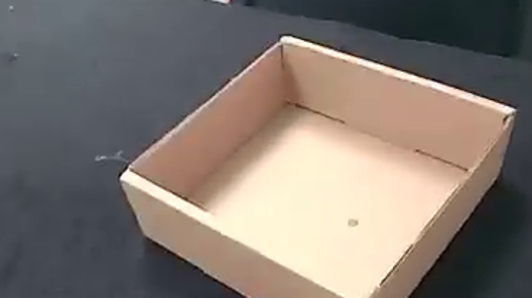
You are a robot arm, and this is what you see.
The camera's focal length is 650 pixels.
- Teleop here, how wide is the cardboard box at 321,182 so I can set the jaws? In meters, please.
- Maybe 0.150 m.
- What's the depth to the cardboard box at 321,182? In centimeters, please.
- About 37.0 cm from the camera.
